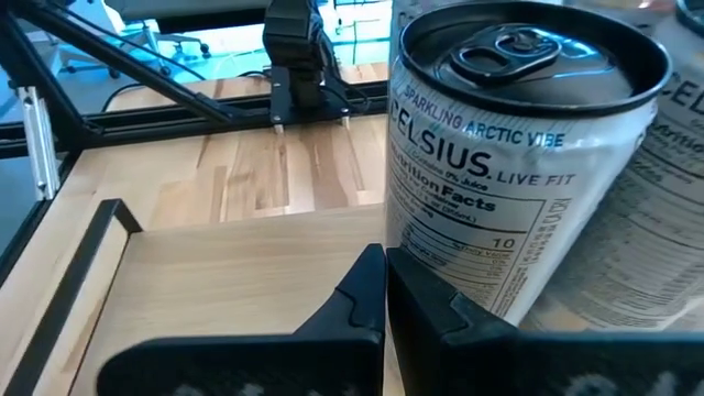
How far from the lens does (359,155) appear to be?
0.529 meters

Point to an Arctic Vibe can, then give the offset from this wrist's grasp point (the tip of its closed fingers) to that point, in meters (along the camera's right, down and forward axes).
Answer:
[517,165], offset (0.024, -0.025, -0.032)

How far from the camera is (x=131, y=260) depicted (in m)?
0.230

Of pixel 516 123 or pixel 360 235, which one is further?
pixel 360 235

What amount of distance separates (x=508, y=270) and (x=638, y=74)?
58mm

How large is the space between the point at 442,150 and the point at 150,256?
221 mm

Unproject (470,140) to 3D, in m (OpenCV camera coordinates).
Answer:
(0.024, -0.013, 0.078)

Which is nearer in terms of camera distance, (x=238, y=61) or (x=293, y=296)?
(x=293, y=296)

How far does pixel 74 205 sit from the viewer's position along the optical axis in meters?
0.472

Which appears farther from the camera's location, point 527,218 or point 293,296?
point 293,296

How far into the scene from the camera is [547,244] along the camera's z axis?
3.77 inches

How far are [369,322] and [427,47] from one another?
67 millimetres

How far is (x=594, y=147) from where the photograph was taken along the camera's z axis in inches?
2.97

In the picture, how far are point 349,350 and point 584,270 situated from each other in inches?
5.13

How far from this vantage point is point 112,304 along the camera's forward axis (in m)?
0.209

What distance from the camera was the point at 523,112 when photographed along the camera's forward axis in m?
0.073

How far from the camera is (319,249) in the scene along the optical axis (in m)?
0.234

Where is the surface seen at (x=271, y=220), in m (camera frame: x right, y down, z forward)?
(-0.062, 0.016, 0.252)
